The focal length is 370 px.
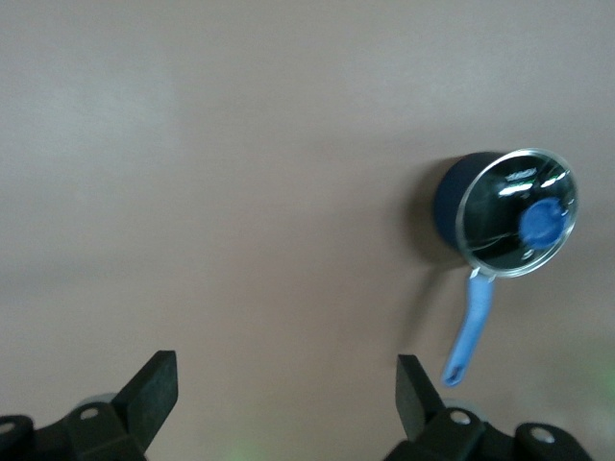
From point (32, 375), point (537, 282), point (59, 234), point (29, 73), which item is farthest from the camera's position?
point (537, 282)

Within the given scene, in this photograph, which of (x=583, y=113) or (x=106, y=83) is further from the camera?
(x=583, y=113)

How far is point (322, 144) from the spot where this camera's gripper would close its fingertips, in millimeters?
394

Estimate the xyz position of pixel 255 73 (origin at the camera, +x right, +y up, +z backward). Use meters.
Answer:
(-0.071, 0.206, -0.475)

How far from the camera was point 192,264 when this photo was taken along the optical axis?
1.730 feet

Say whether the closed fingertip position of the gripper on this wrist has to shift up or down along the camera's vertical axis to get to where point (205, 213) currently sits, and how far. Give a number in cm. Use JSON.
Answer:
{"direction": "up", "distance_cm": 9.1}

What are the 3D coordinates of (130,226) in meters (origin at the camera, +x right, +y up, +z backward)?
(-0.244, 0.011, -0.501)

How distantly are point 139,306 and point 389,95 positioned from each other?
1.511ft

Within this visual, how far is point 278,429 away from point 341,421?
0.359 feet

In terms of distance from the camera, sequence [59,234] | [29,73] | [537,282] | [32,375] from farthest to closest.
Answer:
1. [537,282]
2. [32,375]
3. [59,234]
4. [29,73]

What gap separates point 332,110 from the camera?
0.501m

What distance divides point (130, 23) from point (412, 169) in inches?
16.05

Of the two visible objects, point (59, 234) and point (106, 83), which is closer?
point (106, 83)

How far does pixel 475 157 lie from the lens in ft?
1.694

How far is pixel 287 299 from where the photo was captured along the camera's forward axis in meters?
0.564

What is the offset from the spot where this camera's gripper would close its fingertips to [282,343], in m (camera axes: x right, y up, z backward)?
(-0.034, -0.108, -0.418)

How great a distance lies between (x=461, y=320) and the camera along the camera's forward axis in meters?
0.620

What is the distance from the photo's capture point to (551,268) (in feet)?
2.028

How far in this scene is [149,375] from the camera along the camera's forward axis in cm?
12.8

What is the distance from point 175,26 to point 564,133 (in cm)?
56.8

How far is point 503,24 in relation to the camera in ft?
1.650

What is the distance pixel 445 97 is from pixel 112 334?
1.917 feet

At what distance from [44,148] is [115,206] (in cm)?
10.7

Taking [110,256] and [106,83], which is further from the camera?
[110,256]

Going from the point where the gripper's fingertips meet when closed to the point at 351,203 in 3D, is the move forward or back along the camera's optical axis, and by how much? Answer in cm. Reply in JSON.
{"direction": "forward", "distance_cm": 37.4}

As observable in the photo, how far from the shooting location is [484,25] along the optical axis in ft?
1.640

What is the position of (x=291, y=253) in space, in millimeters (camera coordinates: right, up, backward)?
(-28, -27, -546)
